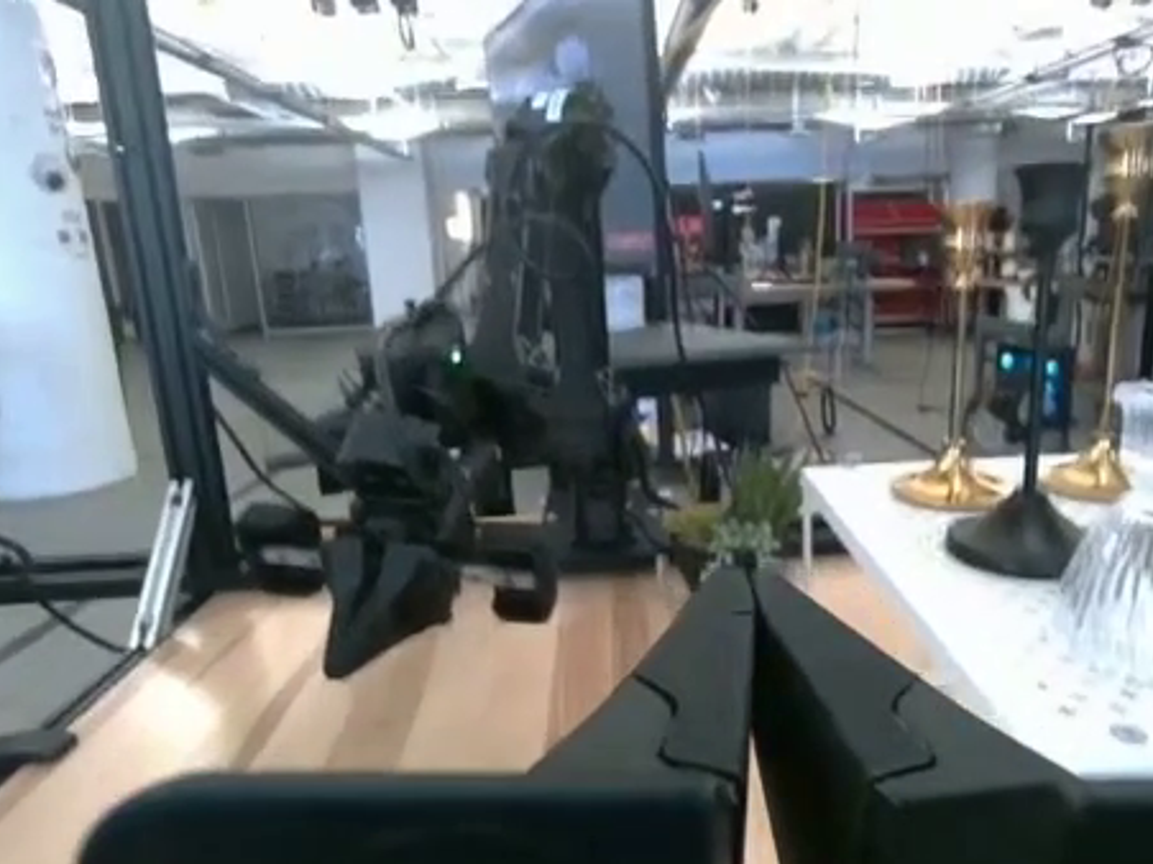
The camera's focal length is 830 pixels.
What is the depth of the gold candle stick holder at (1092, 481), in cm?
42.8
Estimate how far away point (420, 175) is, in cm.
418.4
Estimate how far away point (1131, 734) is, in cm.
23.8
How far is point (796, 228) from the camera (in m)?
4.504
